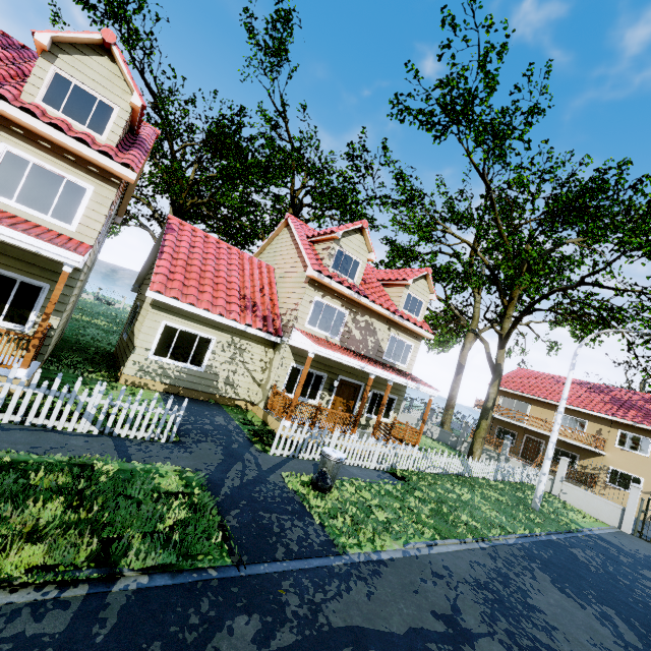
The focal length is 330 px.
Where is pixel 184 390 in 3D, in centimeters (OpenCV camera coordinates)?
(-525, 241, 1214)

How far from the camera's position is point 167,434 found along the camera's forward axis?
25.8 ft

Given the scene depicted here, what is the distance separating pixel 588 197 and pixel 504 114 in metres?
17.0

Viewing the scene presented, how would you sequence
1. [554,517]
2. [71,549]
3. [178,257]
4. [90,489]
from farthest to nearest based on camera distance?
[554,517] > [178,257] > [90,489] > [71,549]

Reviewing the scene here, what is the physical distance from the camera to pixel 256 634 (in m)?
3.79

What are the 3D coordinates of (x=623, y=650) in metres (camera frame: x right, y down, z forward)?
(5.55, 6.06, 6.07)

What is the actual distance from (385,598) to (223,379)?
945cm

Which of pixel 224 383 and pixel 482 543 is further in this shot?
pixel 224 383

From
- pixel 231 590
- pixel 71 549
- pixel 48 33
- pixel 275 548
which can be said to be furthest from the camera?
pixel 48 33

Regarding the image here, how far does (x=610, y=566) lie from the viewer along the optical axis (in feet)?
35.2

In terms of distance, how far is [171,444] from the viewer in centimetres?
789

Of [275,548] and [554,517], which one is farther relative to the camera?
[554,517]

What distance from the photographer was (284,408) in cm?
1209

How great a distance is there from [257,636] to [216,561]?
1.12 meters

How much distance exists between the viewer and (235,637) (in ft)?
12.0

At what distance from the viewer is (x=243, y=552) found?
201 inches

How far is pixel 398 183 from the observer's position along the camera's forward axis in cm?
2291

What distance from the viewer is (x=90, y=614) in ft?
11.0

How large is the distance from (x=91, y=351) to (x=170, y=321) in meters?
5.46

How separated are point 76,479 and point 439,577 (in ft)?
22.5

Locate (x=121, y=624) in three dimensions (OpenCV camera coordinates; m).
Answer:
(-2.11, 3.09, 3.37)

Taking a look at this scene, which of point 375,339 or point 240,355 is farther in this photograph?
point 375,339

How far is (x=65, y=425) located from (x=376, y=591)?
6755 millimetres
